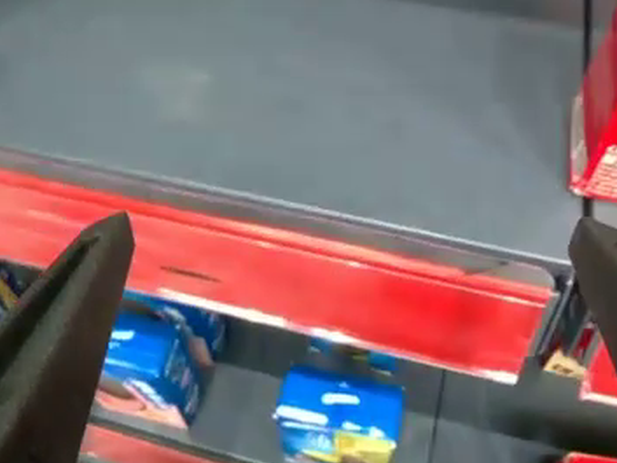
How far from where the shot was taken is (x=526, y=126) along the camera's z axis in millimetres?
232

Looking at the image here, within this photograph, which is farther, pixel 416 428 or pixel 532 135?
pixel 416 428

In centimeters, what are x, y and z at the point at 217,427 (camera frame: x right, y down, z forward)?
(-9.8, 21.1, 61.0)

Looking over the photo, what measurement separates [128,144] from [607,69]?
0.182 meters

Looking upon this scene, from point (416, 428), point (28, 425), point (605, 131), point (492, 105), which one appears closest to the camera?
point (28, 425)

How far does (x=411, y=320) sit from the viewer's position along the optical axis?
0.712ft

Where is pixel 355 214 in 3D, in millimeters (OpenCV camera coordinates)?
(17, -6, 212)

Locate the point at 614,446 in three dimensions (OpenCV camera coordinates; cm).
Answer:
(30.8, 21.6, 56.1)

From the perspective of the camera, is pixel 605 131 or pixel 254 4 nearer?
pixel 605 131

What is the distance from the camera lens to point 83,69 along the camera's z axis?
0.865 ft

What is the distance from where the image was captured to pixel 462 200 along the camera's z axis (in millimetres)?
213

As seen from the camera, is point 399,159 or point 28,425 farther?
point 399,159

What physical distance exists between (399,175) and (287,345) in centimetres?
46.3

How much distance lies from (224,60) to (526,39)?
0.138 meters

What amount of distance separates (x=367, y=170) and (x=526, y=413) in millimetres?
469

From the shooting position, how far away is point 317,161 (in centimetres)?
22.7

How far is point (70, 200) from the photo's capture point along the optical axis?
0.234m

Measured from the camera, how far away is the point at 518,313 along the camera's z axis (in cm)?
20.1

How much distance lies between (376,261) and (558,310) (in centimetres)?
6.8

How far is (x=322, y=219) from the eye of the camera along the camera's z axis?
21.1 centimetres

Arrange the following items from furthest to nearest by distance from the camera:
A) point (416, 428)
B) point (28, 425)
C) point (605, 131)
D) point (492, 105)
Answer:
point (416, 428), point (492, 105), point (605, 131), point (28, 425)

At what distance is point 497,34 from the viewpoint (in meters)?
0.265

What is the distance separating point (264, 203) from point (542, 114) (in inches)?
4.74
